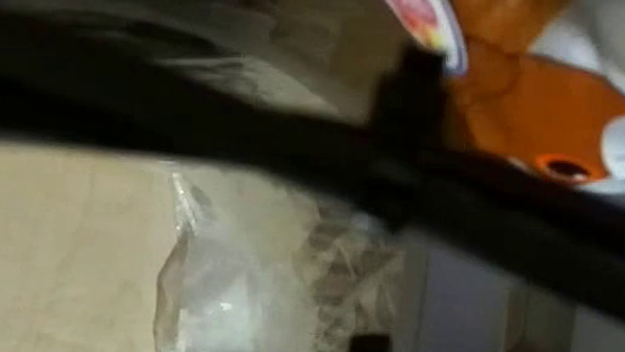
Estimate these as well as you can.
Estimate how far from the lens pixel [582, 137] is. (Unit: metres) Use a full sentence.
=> In this image, the depth of pixel [582, 137] is roughly 0.148 m.
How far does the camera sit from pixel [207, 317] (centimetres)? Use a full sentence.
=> Pixel [207, 317] appears at a camera distance of 46.8 cm.
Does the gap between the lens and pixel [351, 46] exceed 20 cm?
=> Yes
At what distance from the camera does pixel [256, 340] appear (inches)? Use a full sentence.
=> Pixel [256, 340] appears at a camera distance of 17.8 in.
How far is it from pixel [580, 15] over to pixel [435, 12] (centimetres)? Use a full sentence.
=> Going straight from pixel [580, 15] to pixel [435, 12] covers 2.8 cm.
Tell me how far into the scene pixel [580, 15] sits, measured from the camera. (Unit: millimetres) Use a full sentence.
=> Pixel [580, 15] appears at a camera distance of 128 mm.
